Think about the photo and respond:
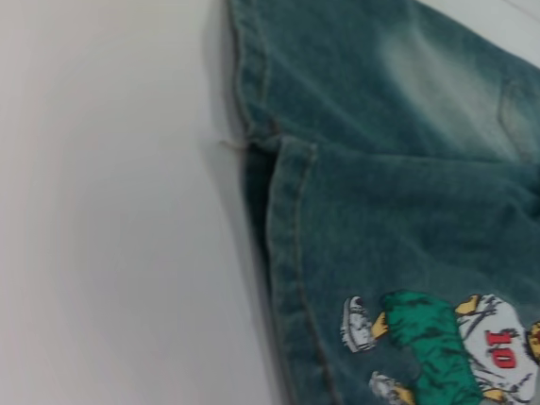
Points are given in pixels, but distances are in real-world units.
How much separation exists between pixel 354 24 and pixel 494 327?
0.665ft

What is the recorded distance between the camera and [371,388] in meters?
0.230

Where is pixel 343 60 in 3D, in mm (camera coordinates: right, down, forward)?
(44, -85, 343)

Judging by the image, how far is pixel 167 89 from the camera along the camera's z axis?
0.814 feet

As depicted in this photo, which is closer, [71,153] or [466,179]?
[71,153]

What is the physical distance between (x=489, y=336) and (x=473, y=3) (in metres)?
0.354

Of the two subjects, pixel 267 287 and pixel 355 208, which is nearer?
pixel 267 287

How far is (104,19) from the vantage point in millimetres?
244

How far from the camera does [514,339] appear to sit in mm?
310

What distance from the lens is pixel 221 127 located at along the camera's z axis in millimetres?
257

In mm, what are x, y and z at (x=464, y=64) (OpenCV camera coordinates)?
(149, -106, 444)

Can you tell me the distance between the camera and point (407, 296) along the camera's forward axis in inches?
10.61

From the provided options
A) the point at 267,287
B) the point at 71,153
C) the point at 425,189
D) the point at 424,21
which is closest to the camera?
the point at 71,153

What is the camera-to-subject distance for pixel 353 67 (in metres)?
0.346

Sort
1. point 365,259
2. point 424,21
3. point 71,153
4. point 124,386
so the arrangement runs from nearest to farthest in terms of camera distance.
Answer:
1. point 124,386
2. point 71,153
3. point 365,259
4. point 424,21

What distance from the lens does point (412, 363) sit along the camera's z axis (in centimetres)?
25.2

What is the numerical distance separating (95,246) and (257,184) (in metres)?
0.082

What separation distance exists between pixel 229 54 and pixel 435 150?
0.149 m

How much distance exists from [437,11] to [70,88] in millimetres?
329

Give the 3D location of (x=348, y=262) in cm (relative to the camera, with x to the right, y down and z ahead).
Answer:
(3.5, 2.7, 25.5)

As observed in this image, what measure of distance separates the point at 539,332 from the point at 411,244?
0.100 m

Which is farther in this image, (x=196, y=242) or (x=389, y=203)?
(x=389, y=203)

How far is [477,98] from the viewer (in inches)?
16.92
